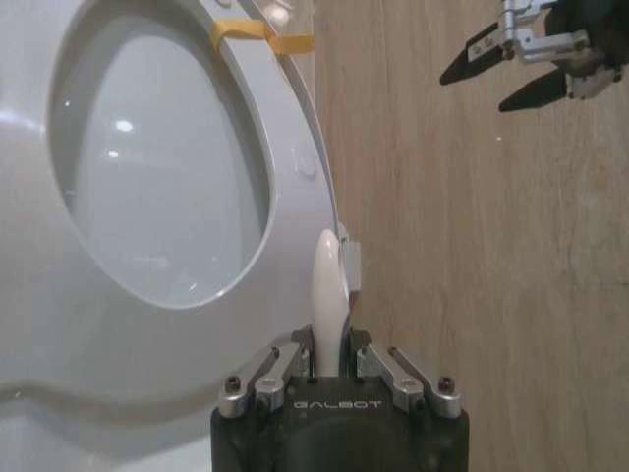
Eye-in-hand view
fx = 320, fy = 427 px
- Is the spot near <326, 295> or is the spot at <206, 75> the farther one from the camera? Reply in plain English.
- Of the two, the spot near <326, 295> and the spot at <206, 75>, the farther is the spot at <206, 75>.
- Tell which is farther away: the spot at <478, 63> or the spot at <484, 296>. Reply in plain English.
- Seen from the camera, of the spot at <478, 63> and the spot at <484, 296> the further one is the spot at <484, 296>.
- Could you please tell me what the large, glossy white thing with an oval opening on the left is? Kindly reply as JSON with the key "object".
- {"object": "toilet"}
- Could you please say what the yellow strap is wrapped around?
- The yellow strap is wrapped around the rim of the white toilet seat.
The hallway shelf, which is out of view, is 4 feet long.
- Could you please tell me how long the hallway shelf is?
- The hallway shelf is 4 feet long.
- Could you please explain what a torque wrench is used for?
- A torque wrench is used to tighten a bolt or nut to a specific torque.
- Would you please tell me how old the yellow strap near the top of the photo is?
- I'm sorry, but the age of the yellow strap can't be told from the photo.
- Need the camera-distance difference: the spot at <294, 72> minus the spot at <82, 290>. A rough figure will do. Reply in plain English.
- From the viewpoint, the spot at <294, 72> is farther than the spot at <82, 290> by approximately 24 centimeters.
